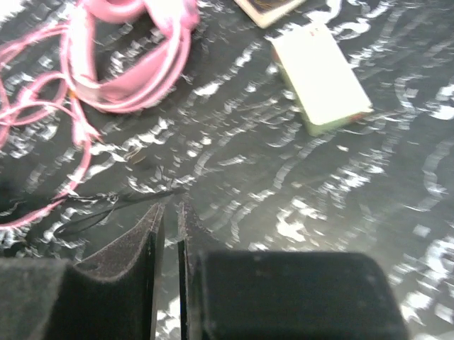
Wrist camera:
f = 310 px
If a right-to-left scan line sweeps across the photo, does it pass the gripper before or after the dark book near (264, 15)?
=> After.
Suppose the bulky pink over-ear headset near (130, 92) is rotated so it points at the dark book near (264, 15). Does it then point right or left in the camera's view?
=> Right.
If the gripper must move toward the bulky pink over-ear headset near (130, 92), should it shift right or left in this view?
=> Left.
